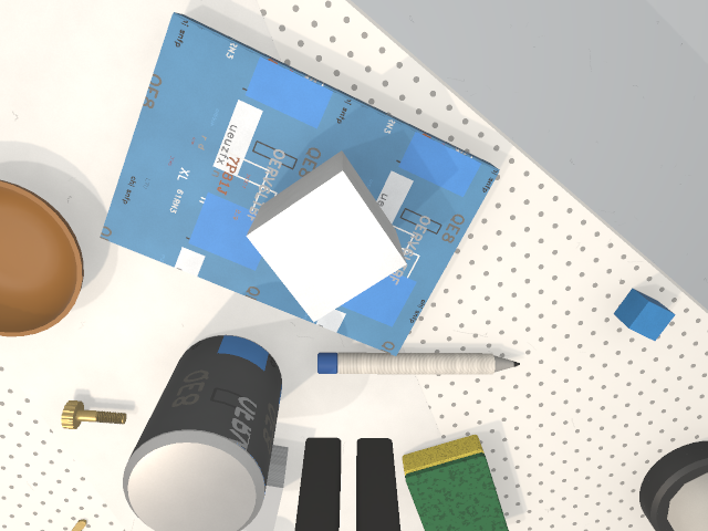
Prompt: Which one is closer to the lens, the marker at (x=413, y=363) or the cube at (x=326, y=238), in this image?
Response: The cube

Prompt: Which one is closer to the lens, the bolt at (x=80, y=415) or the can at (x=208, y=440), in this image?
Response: The can

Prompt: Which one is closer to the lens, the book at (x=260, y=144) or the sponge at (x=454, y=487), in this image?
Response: The book

